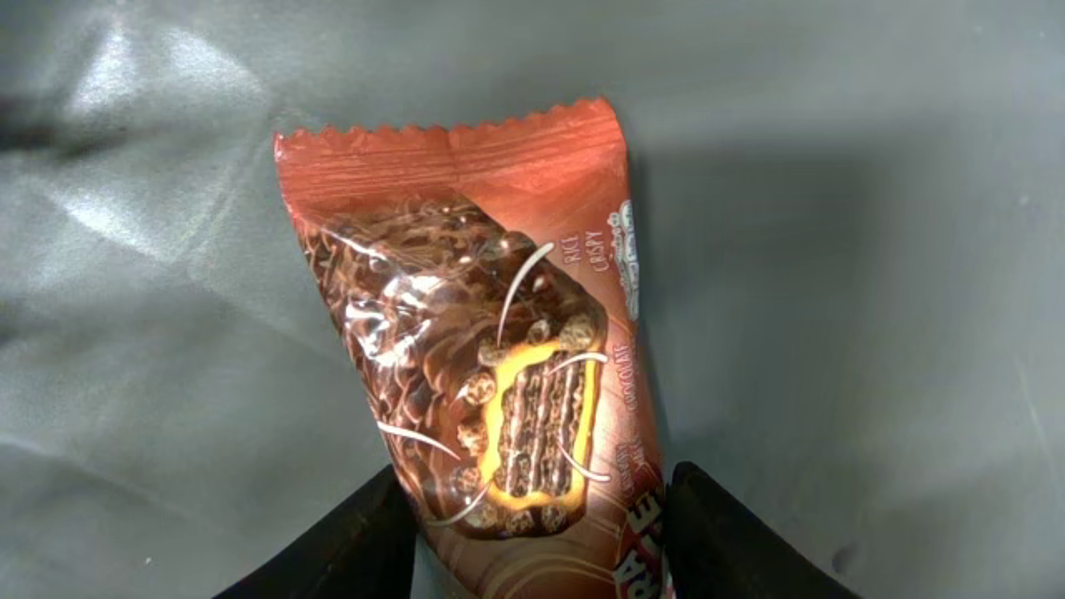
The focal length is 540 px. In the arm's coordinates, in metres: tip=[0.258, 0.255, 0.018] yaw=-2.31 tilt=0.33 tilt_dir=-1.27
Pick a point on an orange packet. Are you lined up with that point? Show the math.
Orange packet: at (463, 223)
Where the gripper would land: (531, 491)
Offset right in the picture ≈ -0.011 m
Offset up in the picture ≈ 0.047 m
Picture right, in the arm's axes = (cos(yaw), sin(yaw)) = (cos(-2.31), sin(-2.31)) = (-0.674, -0.739)
Picture up, in the arm's axes = (-sin(yaw), cos(yaw)) = (0.739, -0.674)
Move = offset right · picture right + offset up · picture up = -0.011 · (-0.674, -0.739) + 0.047 · (0.739, -0.674) = (0.042, -0.024) m
New position = tip + move = (0.258, 0.255) + (0.042, -0.024) = (0.300, 0.231) m
Length of the move = √(0.042² + (-0.024)²) = 0.048 m
Lined up (within 0.02 m)? 0.048 ≥ 0.02, so no
